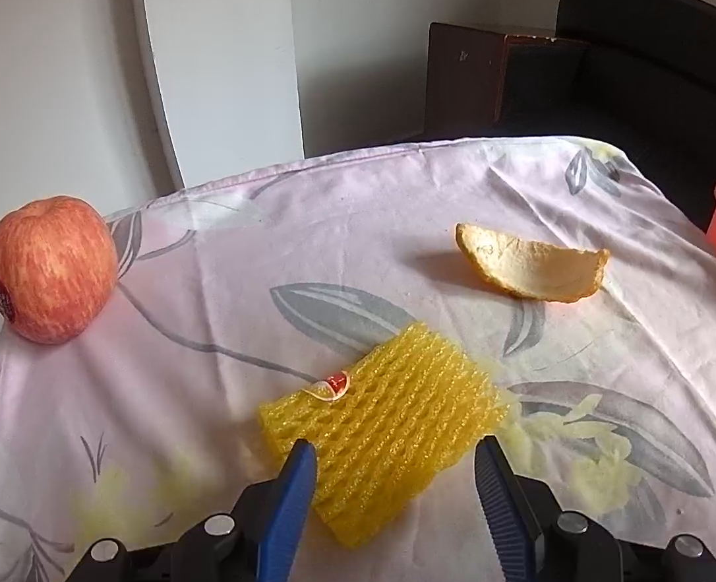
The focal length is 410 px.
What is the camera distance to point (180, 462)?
5.38 inches

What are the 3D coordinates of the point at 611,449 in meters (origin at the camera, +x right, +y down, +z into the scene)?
(0.101, 0.061, 0.130)

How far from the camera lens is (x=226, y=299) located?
0.201 metres

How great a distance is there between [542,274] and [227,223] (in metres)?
0.190

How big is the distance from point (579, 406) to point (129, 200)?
33.84 inches

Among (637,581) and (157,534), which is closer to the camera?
(637,581)

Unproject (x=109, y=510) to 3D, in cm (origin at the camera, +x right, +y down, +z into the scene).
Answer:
(-10.0, 8.0, 12.0)

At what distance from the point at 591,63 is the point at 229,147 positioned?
0.940 metres

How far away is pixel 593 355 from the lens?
0.545 ft

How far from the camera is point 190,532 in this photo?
70 mm

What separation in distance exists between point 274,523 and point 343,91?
3.953 ft

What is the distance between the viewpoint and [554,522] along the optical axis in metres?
0.067

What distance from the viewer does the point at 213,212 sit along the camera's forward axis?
0.830ft

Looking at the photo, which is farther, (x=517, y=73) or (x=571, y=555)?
(x=517, y=73)

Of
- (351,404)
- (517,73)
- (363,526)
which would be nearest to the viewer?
(363,526)

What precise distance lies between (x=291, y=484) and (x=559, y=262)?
0.571 feet

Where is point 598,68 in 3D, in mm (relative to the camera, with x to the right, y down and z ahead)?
(620, -632, 840)

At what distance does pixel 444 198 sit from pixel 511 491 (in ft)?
0.685

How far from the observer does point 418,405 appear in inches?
5.48

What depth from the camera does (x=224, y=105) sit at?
0.676 meters

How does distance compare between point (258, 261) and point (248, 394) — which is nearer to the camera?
point (248, 394)

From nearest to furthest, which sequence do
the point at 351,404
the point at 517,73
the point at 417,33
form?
the point at 351,404, the point at 517,73, the point at 417,33

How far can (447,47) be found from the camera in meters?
0.715
